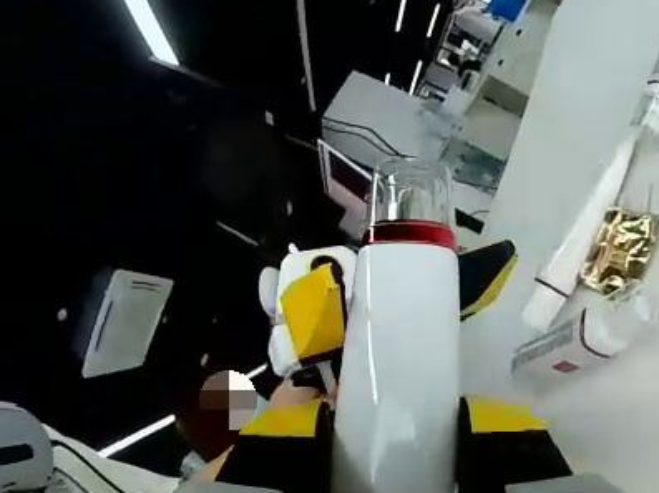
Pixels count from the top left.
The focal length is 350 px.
[request] Which one is deeper in the image, the point at <591, 105> or the point at <450, 0>?
[reply] Farther: the point at <450, 0>
[request] Give me the range from the camera to the point at <402, 302>. Report lengths in inches.
[reply] 4.0 inches or so.
[request] Quick one: depth of the point at <480, 175> in inches?
[reply] 144.9 inches, roughly.
[request] Need depth of the point at <653, 434> from the camera. Report lengths in inches.
[reply] Close to 3.6 inches.
[request] The point at <510, 224> is how far from the camera in inches?
[reply] About 18.2 inches from the camera.
[request] Estimate depth: the point at <319, 299>. Report lengths in inches.
[reply] Roughly 4.9 inches.
